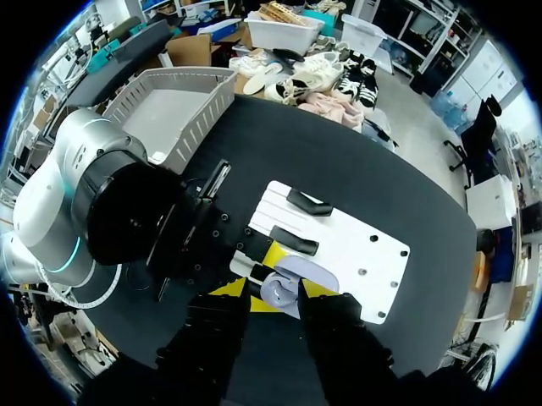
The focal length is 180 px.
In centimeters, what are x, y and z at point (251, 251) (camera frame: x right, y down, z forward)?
(-1.6, 2.8, 12.5)

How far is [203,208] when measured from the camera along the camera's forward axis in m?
0.123

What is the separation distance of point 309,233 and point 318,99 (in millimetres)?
579

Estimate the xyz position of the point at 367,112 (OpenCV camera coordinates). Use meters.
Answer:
(0.400, -0.432, 0.604)

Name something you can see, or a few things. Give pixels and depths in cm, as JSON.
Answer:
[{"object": "case", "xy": [292, 287], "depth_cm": 11.9}]

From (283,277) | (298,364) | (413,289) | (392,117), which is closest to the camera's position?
(283,277)

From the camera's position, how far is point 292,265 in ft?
0.380

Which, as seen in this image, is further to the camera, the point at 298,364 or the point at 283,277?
the point at 298,364

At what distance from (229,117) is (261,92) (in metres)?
0.441

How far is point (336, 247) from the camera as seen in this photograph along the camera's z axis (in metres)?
0.270

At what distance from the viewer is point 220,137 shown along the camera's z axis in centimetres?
31.8

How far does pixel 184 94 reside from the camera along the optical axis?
349 millimetres

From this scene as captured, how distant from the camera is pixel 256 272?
235mm

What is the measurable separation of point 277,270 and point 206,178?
0.237 metres

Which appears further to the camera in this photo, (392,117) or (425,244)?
(392,117)

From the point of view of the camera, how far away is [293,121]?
0.332 metres

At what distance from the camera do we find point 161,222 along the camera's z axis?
0.114 metres

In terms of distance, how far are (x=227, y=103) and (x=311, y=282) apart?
1.238 ft
